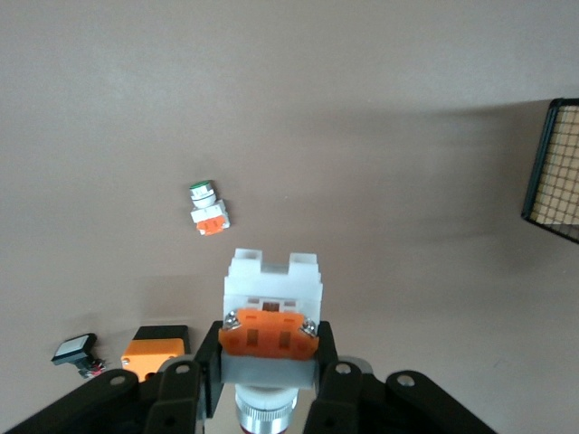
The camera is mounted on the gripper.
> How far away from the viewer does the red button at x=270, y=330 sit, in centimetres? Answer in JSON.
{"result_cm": 13.4}
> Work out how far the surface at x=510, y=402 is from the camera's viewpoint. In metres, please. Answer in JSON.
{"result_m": 0.590}
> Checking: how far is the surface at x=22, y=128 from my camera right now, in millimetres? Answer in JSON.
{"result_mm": 409}
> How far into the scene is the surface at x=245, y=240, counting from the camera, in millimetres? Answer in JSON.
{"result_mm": 470}
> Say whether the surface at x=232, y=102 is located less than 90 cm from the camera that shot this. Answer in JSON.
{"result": true}
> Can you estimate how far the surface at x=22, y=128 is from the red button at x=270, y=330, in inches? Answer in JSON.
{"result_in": 17.4}
